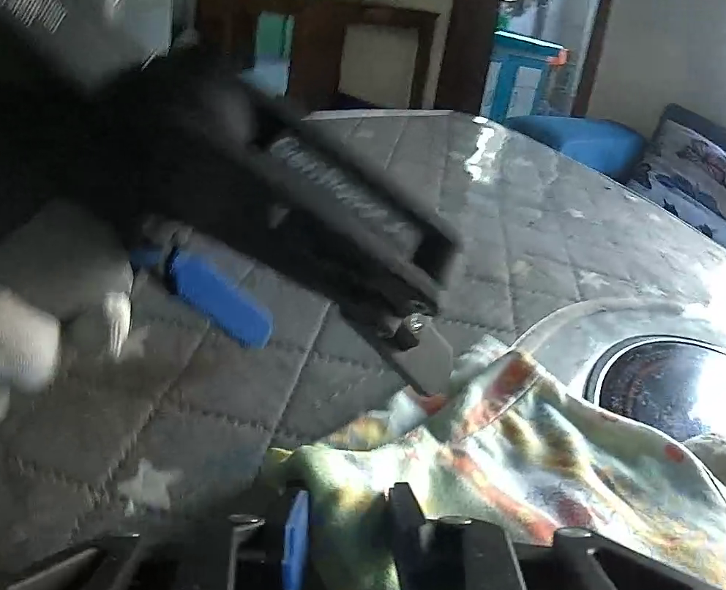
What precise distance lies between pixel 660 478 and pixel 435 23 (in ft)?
9.460

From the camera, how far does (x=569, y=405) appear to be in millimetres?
232

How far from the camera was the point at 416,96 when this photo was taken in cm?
287.6

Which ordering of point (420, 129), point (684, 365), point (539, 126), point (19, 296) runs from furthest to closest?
point (539, 126), point (420, 129), point (684, 365), point (19, 296)

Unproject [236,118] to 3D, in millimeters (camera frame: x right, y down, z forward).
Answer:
(-25, -36, 104)

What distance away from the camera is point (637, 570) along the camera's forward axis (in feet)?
0.232

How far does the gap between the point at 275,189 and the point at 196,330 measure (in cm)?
18.1

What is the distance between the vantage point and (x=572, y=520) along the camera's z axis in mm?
174

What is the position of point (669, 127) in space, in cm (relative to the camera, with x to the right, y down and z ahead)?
(111.0, -64.4, 169.9)

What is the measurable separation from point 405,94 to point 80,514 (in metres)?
3.008

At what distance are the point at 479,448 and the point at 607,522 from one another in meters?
0.059

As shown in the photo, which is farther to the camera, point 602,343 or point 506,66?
point 506,66

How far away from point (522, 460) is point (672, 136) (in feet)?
6.282

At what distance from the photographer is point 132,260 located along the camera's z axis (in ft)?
0.461

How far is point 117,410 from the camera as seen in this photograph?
21.7 cm

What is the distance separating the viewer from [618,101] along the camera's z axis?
198.3 cm

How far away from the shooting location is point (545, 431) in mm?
219

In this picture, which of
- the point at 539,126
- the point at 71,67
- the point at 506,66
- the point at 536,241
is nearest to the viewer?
the point at 71,67

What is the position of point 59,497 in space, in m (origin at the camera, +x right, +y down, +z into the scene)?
(-0.116, 0.074, 0.174)

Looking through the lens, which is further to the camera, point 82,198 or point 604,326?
point 604,326

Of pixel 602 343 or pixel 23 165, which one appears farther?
pixel 602 343

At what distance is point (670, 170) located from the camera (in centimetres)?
163.0

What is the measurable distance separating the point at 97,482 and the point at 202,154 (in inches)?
5.73
